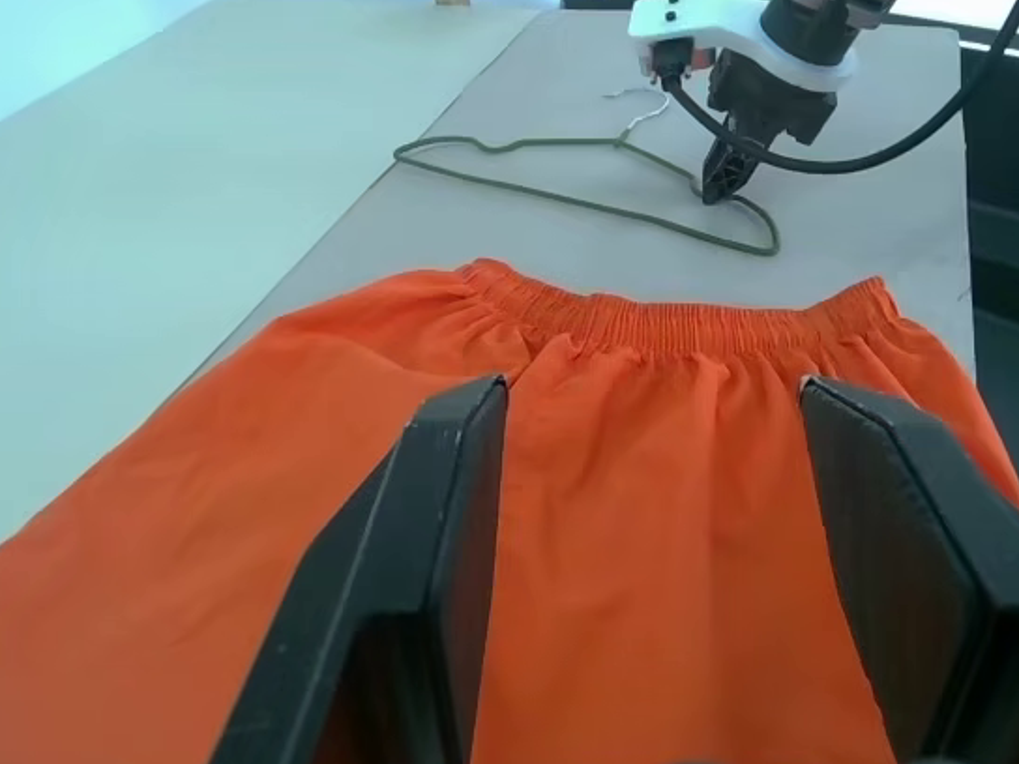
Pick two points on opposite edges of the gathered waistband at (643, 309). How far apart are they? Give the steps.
Real size ≈ 21.7 cm
Edge pixels: (486, 302), (888, 320)
Size in the image = sqrt((888 - 486)^2 + (320 - 302)^2) = 402 px
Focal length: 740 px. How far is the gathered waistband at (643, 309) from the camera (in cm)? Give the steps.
Distance from the camera = focal length * real size / size in the image = 740 * 21.7 / 402 = 39.9 cm
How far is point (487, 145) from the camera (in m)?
0.58
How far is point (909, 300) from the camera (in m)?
0.41
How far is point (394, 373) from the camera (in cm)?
38.0
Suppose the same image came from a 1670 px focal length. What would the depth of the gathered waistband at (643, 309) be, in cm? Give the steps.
Distance from the camera = focal length * real size / size in the image = 1670 * 21.7 / 402 = 90.1 cm
